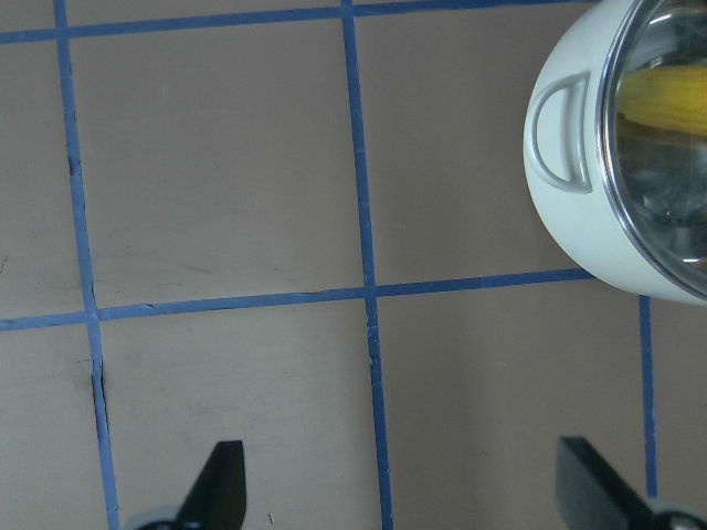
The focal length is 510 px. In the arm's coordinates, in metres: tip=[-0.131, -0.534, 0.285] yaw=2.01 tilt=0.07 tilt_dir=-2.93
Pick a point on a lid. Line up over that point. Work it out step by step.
Lid: pixel (652, 122)
Going straight down, the gripper lands at: (366, 320)
Error right in the picture ≈ 0.207 m
Error up in the picture ≈ 0.152 m
Picture right, in the arm's axes = (cos(yaw), sin(yaw)) = (cos(2.01), sin(2.01)) = (-0.425, 0.905)
Picture up, in the arm's axes = (-sin(yaw), cos(yaw)) = (-0.905, -0.425)
Move = error right · picture right + error up · picture up = 0.207 · (-0.425, 0.905) + 0.152 · (-0.905, -0.425) = (-0.226, 0.123) m
Goal = tip + move = (-0.131, -0.534) + (-0.226, 0.123) = (-0.357, -0.411) m
Length of the move = √((-0.226)² + 0.123²) = 0.257 m
Lined up already (within 0.02 m)? 0.257 ≥ 0.02, so no
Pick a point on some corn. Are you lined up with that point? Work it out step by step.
Corn: pixel (664, 96)
Going straight down, the gripper lands at: (366, 320)
Error right in the picture ≈ 0.206 m
Error up in the picture ≈ 0.165 m
Picture right, in the arm's axes = (cos(yaw), sin(yaw)) = (cos(2.01), sin(2.01)) = (-0.425, 0.905)
Picture up, in the arm's axes = (-sin(yaw), cos(yaw)) = (-0.905, -0.425)
Move = error right · picture right + error up · picture up = 0.206 · (-0.425, 0.905) + 0.165 · (-0.905, -0.425) = (-0.237, 0.116) m
Goal = tip + move = (-0.131, -0.534) + (-0.237, 0.116) = (-0.368, -0.418) m
Length of the move = √((-0.237)² + 0.116²) = 0.264 m
Lined up (within 0.02 m)? 0.264 ≥ 0.02, so no
